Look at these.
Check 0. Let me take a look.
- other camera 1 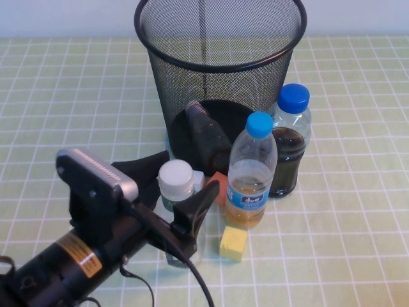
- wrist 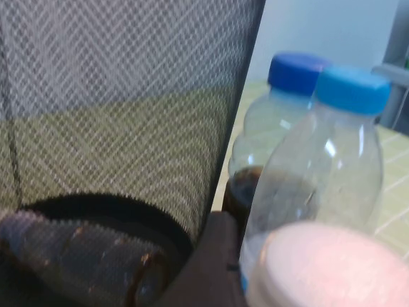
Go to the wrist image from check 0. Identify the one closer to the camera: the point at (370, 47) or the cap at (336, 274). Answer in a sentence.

The cap at (336, 274) is closer to the camera.

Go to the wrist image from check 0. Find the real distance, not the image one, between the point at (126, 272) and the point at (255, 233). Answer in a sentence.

That's roughly 10cm.

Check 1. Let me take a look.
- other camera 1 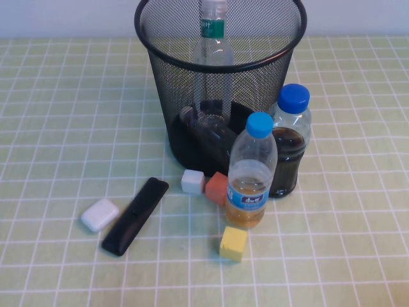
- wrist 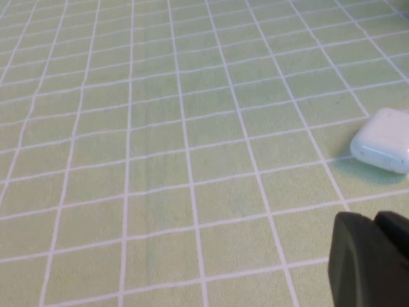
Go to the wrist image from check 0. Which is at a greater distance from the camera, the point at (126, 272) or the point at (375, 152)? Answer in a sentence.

That's the point at (126, 272).

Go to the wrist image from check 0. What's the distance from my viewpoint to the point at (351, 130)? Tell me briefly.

Looks like 21cm.

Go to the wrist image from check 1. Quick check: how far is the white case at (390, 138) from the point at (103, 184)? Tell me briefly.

Roughly 20cm in a straight line.

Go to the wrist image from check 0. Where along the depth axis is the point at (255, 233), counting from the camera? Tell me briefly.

24cm.

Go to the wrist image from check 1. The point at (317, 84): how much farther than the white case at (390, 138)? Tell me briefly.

Around 9cm deeper.

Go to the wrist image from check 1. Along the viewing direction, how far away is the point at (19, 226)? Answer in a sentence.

Its depth is about 30cm.

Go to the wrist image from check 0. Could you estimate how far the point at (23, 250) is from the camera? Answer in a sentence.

I'd estimate 35cm.

